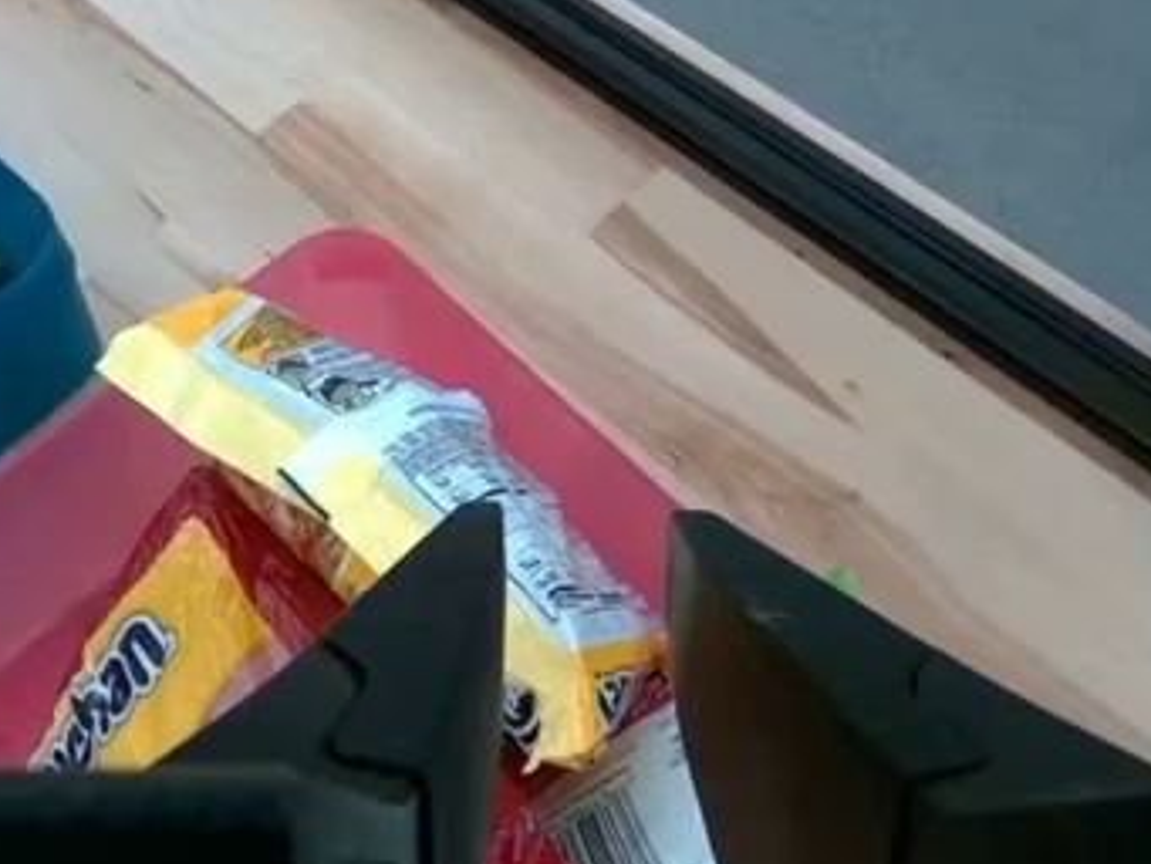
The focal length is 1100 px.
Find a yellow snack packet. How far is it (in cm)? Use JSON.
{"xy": [318, 416], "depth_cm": 20.4}
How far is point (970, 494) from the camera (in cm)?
32.3
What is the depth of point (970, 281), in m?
0.340
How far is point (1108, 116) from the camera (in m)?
1.491
